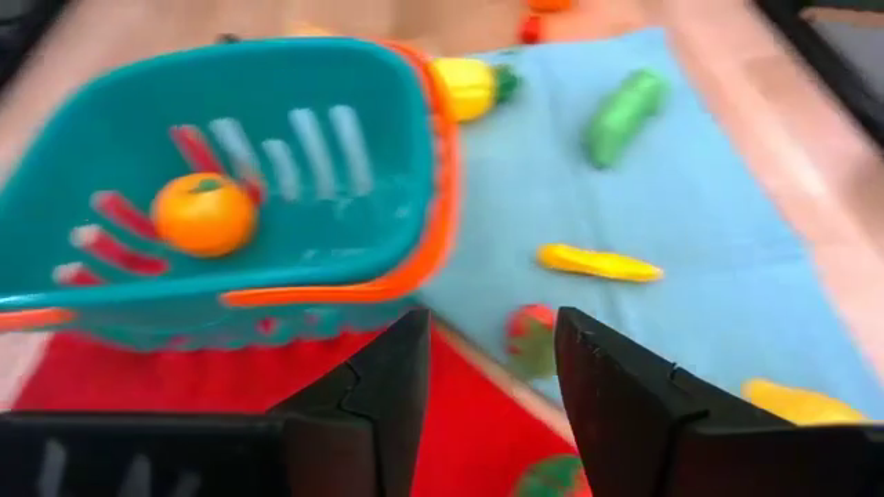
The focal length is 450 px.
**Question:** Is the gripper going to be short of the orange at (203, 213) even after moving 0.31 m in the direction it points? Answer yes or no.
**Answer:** no

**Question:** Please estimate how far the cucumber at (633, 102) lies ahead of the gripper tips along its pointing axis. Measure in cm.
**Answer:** 22.8

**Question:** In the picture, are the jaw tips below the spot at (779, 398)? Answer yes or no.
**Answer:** no

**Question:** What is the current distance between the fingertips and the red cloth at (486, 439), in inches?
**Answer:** 5.1

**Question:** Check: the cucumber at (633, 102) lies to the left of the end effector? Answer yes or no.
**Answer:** no

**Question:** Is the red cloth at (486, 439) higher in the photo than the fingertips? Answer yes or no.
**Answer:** no

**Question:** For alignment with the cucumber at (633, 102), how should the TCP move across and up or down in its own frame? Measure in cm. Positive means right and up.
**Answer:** (11.8, 4.9)

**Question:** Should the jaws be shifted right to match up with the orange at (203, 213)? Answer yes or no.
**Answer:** no

